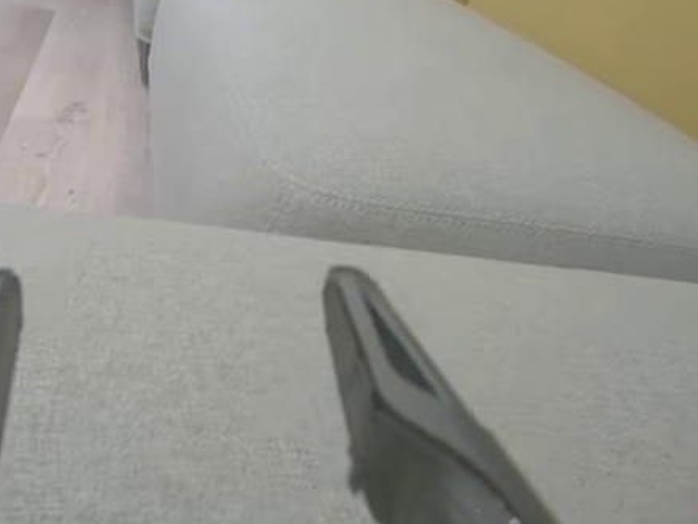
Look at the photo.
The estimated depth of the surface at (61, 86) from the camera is 1.58 meters.
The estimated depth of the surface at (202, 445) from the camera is 0.24 meters.
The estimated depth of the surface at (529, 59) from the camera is 1.06 meters.
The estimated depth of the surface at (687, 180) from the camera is 0.76 meters.
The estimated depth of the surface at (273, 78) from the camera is 0.76 meters.
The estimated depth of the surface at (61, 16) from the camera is 2.06 meters.
